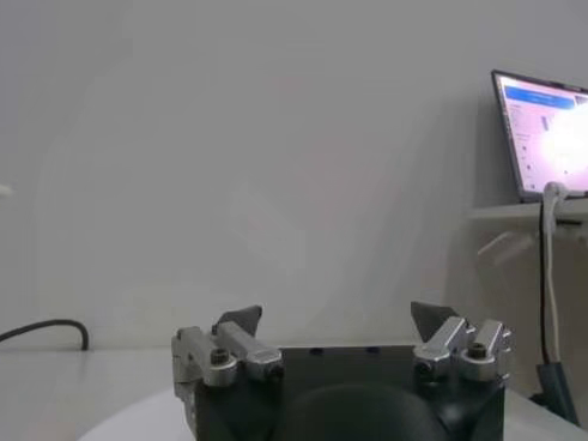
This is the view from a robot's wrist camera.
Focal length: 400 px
(1) Of the laptop at pixel (576, 131) and the point at (559, 411), which is a longer way from the camera?
Solution: The laptop at pixel (576, 131).
(2) What's the range from the camera to the point at (218, 295)? A rough figure will do. Say it as you would aloud.
Solution: Six hundred five millimetres.
(3) How far is the point at (128, 318) from me, looking through this camera? A rough figure will do. Say it as you would aloud.
Solution: Five hundred seventy-nine millimetres.
(4) Depth reading at the point at (266, 46)? A rough figure will do. Say it as you would aloud.
Solution: Six hundred thirty-four millimetres.
(5) Out of the point at (567, 201) and the point at (116, 107), which one is the farther away?
Solution: The point at (116, 107).
(6) The point at (13, 222) is how far from the camera? A rough figure will do. Say it as you would aloud.
Solution: Five hundred fifty-four millimetres.
